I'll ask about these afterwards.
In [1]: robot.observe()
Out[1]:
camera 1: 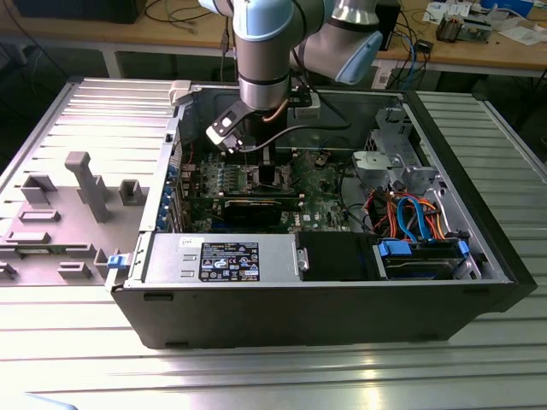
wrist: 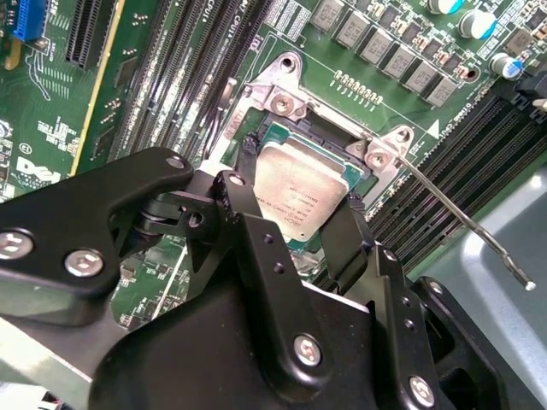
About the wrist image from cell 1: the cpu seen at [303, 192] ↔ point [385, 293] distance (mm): 62
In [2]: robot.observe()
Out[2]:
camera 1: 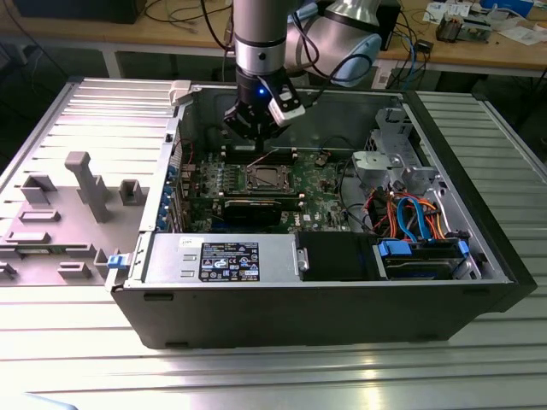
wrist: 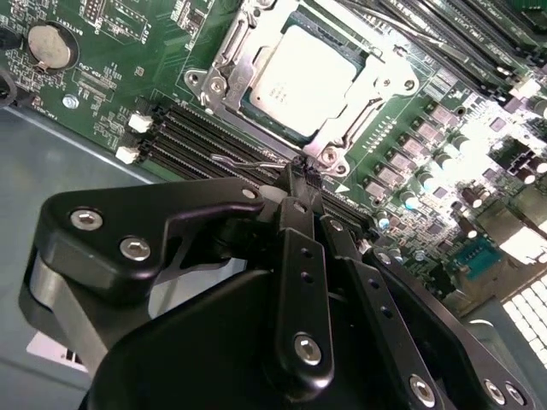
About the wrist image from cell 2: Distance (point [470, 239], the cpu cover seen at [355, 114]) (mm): 118
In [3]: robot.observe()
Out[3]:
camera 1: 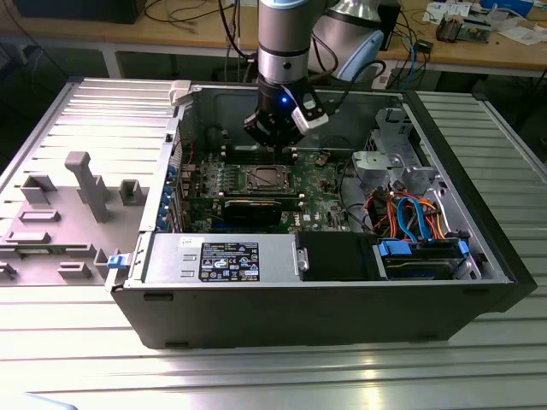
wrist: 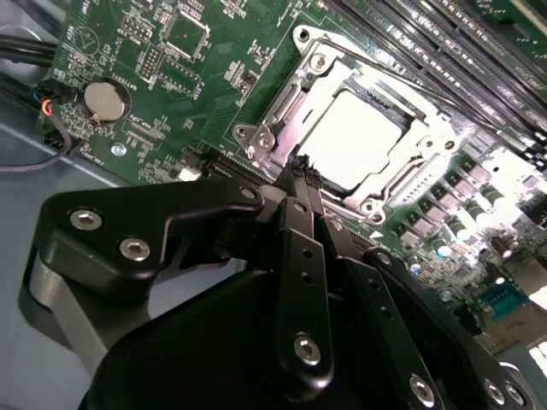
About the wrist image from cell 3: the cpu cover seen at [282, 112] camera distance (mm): 166
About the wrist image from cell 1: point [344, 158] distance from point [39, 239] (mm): 113
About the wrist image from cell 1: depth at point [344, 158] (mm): 143
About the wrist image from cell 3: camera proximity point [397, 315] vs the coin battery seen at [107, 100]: point [397, 315]
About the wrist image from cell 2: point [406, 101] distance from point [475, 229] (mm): 98
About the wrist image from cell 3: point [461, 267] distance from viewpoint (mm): 219
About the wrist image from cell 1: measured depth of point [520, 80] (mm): 121
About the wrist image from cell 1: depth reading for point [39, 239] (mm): 61
